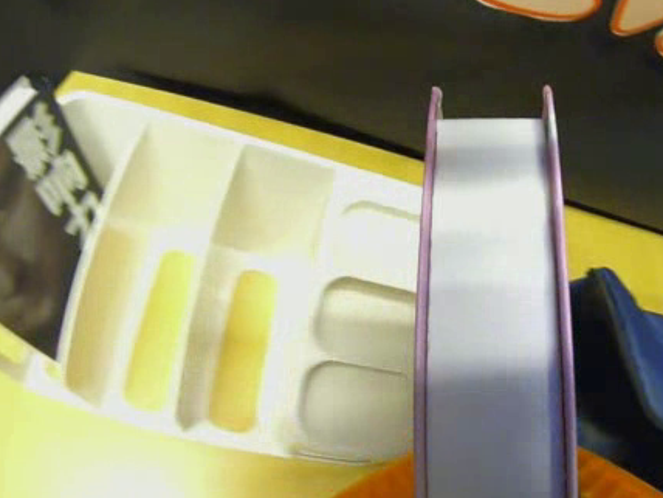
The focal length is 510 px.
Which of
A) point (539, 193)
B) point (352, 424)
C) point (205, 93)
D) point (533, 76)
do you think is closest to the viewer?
point (539, 193)

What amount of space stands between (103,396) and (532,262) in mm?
439

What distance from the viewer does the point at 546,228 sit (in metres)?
0.11

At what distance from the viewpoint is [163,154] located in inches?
15.96

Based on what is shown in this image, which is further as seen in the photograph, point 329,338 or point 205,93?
point 205,93

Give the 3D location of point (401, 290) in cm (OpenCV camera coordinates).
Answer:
(5.2, 3.6, 37.0)

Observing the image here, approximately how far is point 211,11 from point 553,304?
0.46 m

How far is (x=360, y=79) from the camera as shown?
0.50 meters

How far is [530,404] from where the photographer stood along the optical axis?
9.7cm

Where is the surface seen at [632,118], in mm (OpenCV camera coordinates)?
(323, -168, 455)

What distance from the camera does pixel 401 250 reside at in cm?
38.9

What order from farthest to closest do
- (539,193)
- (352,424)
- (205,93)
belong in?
(205,93) > (352,424) > (539,193)

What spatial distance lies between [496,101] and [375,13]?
0.18m

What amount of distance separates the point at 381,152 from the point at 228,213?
27.2cm

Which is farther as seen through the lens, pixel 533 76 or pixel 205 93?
pixel 205 93

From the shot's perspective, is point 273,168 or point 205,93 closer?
point 273,168

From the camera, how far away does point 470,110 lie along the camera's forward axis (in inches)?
20.35

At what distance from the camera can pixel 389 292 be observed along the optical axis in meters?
0.37

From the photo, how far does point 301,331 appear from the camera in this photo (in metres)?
0.35

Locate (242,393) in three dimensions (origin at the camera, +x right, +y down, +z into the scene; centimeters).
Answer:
(-9.5, 15.5, 46.5)

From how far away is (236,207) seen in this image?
46.1cm

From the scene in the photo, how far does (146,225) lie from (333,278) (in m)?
0.22

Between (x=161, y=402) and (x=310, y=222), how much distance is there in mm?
240
